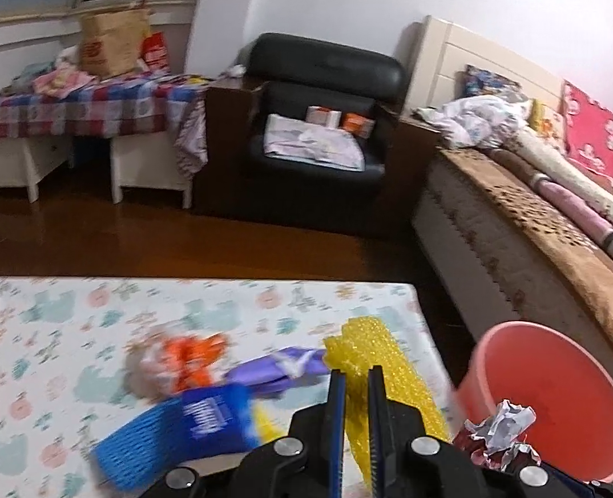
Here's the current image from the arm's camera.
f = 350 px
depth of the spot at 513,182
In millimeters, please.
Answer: 1053 mm.
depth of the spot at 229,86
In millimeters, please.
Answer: 1207 mm.
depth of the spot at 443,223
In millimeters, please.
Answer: 1210 mm.
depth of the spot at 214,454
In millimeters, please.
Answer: 182 mm.
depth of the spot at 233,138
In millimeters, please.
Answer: 1244 mm.
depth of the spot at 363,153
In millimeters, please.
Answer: 1404 mm.
